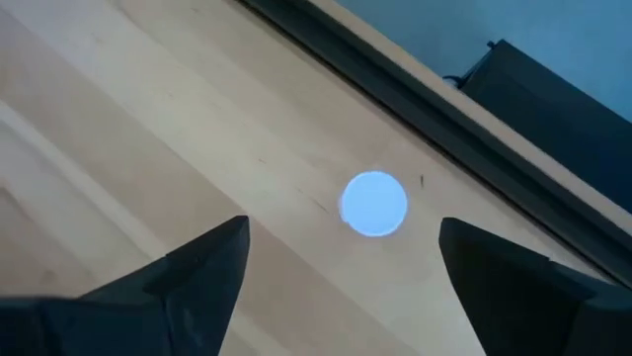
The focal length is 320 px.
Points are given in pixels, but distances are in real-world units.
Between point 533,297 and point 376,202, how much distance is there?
69mm

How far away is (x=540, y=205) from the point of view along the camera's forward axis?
0.171 meters

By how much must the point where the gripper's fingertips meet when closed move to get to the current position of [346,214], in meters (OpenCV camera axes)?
(0.002, -0.002, 0.023)

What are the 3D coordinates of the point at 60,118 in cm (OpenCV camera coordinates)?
(-17.0, -3.8, 21.1)

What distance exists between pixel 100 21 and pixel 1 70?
0.076 metres

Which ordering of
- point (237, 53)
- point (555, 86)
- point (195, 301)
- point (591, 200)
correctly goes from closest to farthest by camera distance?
1. point (195, 301)
2. point (591, 200)
3. point (237, 53)
4. point (555, 86)

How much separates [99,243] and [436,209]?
0.211 metres

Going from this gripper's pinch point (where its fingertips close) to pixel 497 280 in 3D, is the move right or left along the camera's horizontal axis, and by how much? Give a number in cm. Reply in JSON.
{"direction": "right", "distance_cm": 3.4}

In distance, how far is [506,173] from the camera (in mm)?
172

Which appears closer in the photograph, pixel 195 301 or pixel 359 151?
pixel 195 301

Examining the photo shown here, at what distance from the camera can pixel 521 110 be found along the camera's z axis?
1.694ft

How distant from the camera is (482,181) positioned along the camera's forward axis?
18.5 centimetres

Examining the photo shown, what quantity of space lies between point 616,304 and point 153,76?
9.30 inches

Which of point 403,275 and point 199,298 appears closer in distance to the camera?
point 199,298

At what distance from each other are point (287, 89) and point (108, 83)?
121mm

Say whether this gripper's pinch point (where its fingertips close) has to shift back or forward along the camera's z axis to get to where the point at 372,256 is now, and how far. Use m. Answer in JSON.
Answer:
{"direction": "forward", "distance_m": 0.079}

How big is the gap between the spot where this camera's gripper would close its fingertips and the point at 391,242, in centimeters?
8.8

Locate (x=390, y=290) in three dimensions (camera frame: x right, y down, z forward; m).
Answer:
(0.043, 0.067, 0.186)

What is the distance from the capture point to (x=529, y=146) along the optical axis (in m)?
0.176

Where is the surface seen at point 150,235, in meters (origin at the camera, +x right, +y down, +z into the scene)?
(-0.104, 0.038, 0.200)

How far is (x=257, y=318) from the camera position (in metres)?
0.191

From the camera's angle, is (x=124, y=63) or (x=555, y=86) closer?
(x=124, y=63)

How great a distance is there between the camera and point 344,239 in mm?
190

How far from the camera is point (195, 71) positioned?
0.673ft

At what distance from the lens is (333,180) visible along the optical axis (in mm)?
193

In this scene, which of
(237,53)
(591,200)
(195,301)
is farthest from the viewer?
(237,53)

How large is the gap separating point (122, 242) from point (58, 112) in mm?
99
